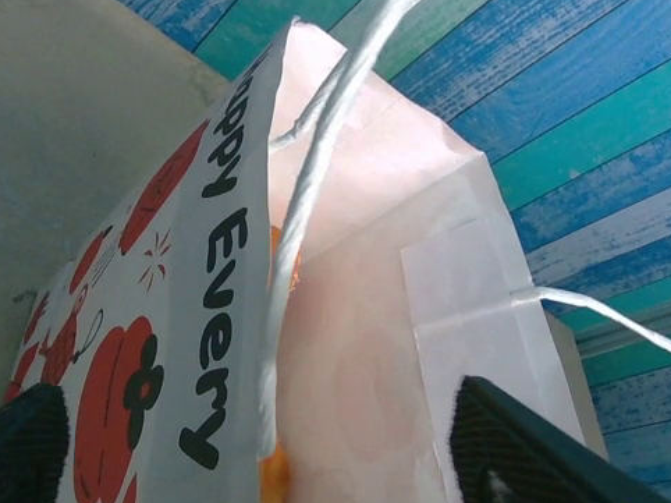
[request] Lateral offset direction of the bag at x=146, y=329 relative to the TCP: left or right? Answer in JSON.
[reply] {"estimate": "left"}
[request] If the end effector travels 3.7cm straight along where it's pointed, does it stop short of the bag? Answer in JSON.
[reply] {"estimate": true}
